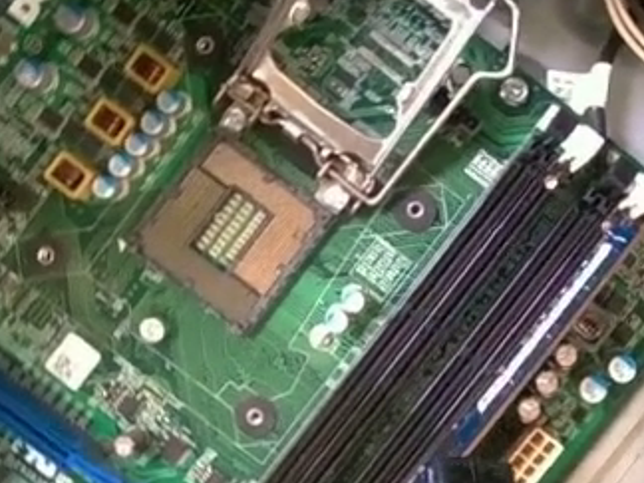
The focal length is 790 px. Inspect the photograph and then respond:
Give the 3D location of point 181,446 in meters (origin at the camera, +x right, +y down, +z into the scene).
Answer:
(-0.040, 0.059, 0.230)

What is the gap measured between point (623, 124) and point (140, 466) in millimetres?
173

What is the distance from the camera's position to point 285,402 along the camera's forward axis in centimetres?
22.8

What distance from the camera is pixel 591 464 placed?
0.23m

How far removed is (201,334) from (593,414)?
4.53 inches

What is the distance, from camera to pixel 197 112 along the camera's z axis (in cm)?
22.9

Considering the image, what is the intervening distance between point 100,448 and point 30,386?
0.089 ft

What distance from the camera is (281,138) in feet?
0.74

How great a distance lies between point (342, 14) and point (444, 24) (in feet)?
0.09

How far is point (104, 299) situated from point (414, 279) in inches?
3.50

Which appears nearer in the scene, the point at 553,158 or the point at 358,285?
the point at 553,158

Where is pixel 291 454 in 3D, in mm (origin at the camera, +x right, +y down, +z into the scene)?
(-8, 60, 222)

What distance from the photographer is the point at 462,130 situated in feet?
0.71

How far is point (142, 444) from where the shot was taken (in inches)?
9.10

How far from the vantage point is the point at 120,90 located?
23.1cm

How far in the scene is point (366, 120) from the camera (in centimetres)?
22.3

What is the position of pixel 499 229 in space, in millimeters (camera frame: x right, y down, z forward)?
(49, -3, 214)

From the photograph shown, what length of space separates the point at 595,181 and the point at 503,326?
0.05 meters

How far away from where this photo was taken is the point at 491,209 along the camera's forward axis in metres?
0.21
